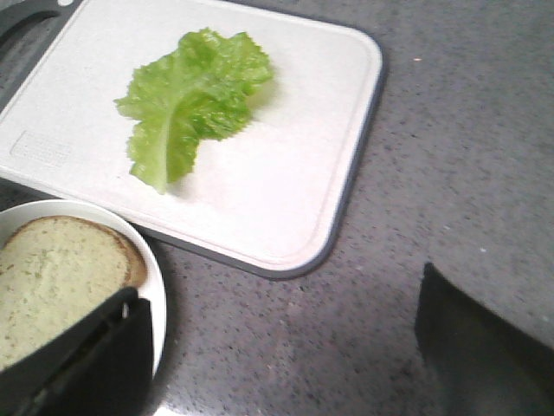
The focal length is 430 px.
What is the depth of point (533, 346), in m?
0.079
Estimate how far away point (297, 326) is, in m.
0.291
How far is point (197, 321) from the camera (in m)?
0.296
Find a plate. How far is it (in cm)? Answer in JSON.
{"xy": [14, 217], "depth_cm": 31.6}
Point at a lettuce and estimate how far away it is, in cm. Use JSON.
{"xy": [185, 99], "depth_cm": 34.9}
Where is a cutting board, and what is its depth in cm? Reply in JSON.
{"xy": [258, 207], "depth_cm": 32.2}
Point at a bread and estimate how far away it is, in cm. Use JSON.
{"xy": [64, 263], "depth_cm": 29.4}
